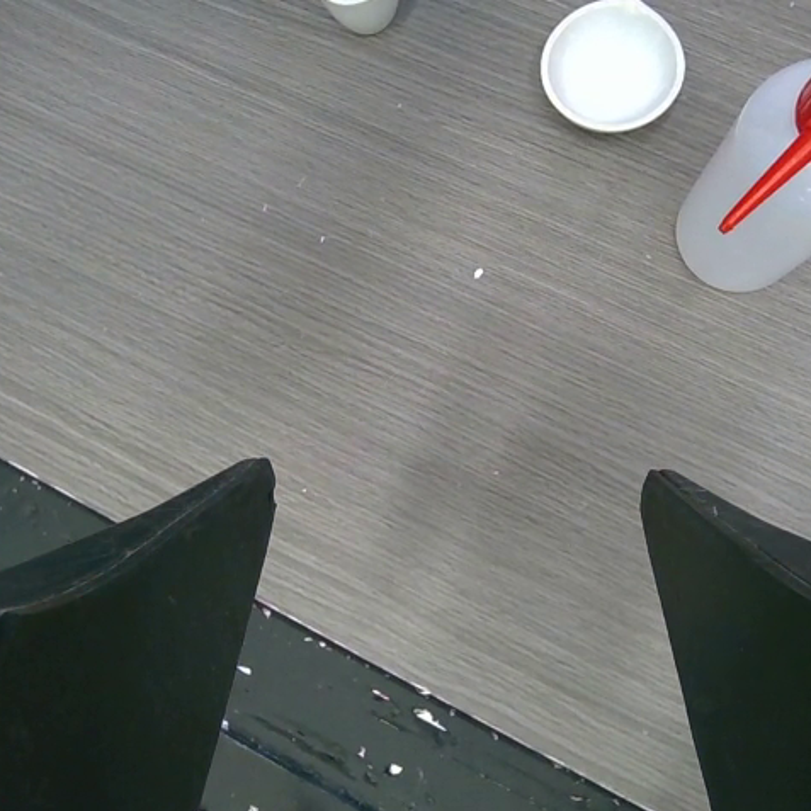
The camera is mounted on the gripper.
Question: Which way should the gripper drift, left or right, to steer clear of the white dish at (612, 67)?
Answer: left

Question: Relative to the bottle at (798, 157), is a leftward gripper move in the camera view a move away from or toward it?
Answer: away from

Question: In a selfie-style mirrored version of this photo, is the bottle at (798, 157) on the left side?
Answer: yes

